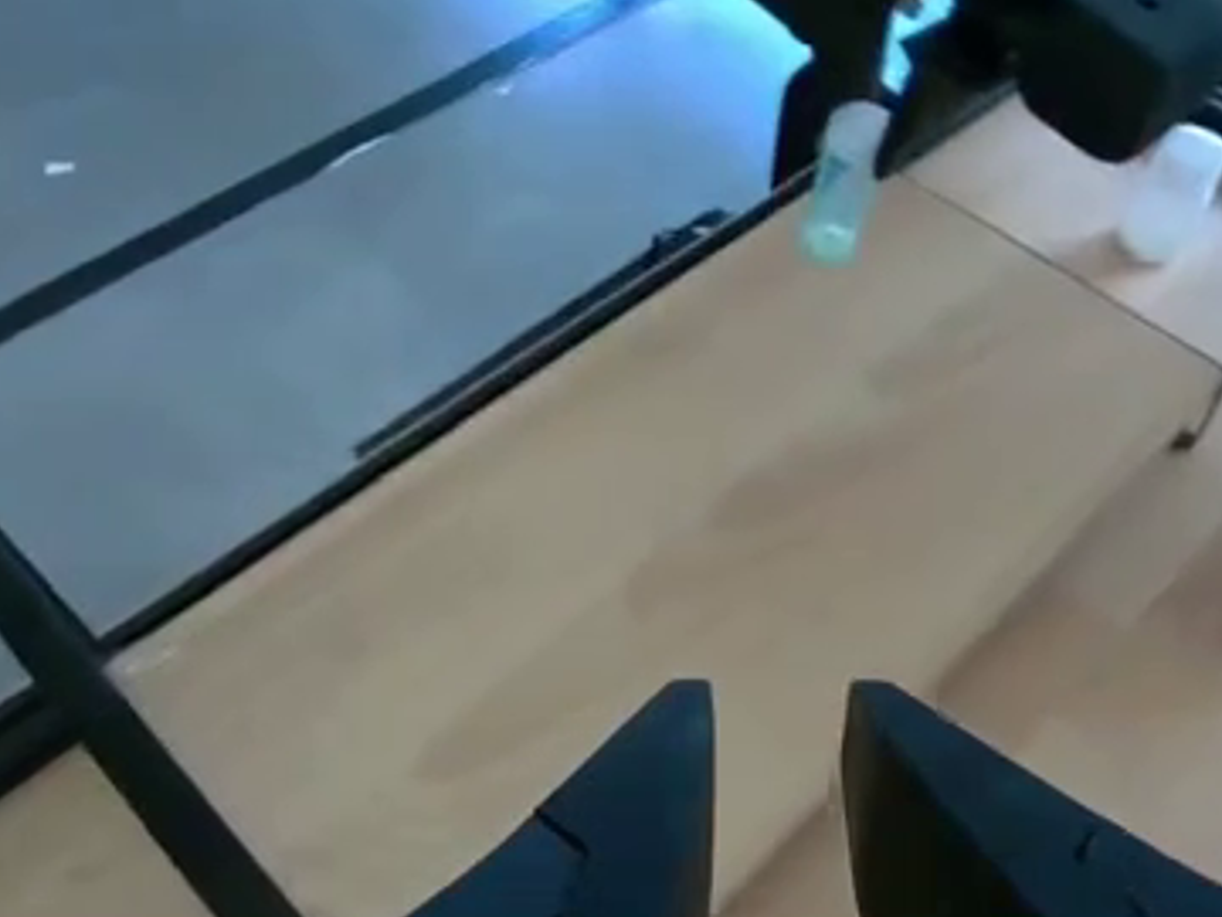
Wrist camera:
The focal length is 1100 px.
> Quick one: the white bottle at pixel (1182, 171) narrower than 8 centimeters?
Yes.
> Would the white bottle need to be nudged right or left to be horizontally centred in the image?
Left.
